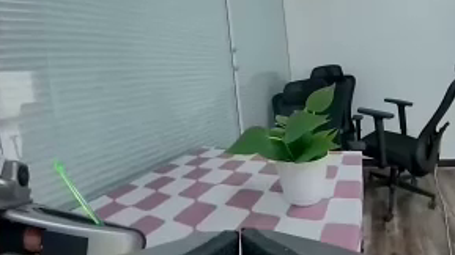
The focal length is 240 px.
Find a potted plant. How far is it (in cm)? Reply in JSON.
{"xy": [299, 180], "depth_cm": 41.5}
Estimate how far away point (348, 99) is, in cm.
202.1
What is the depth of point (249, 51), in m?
1.485
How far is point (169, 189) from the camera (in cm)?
58.7
